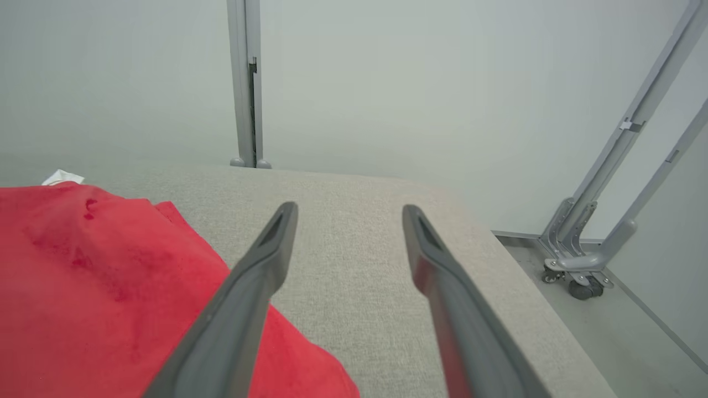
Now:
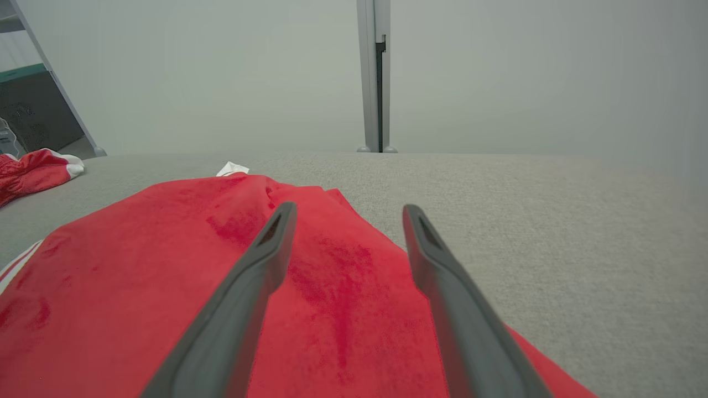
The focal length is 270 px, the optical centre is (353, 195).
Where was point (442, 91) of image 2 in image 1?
[308, 115]
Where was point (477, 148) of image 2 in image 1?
[340, 167]
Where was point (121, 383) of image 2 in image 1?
out of view
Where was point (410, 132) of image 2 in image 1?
[282, 148]
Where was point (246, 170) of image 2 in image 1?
[80, 179]
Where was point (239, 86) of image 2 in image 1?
[95, 82]
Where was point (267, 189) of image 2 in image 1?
[90, 200]
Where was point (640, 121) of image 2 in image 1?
[456, 154]
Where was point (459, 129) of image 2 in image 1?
[325, 149]
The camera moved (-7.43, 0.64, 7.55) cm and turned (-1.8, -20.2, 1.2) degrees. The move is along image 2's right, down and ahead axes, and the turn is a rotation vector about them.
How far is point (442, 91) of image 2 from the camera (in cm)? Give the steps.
In image 1: (308, 115)
Lens distortion: small
With the camera's turn undone = (308, 115) rotated by (1.8, 20.2, -1.2) degrees = (402, 105)
Parallax in x = 402 - 442 = -40 px
Pixels from centre = 402 - 353 = 49 px
Depth = (focal length * move right - pixels from centre * move ahead) / parallax = (270 * (-7.43) - 49 * 7.55) / (-40) = (-2006.1 - 369.95) / (-40) = -2376.05 / (-40) = 59.4 cm
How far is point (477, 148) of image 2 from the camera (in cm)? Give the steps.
In image 1: (340, 167)
Lens distortion: small
With the camera's turn undone = (340, 167) rotated by (1.8, 20.2, -1.2) degrees = (437, 156)
Parallax in x = 437 - 477 = -40 px
Pixels from centre = 437 - 353 = 84 px
Depth = (focal length * move right - pixels from centre * move ahead) / parallax = (270 * (-7.43) - 84 * 7.55) / (-40) = (-2006.1 - 634.2) / (-40) = -2640.3 / (-40) = 66.0 cm
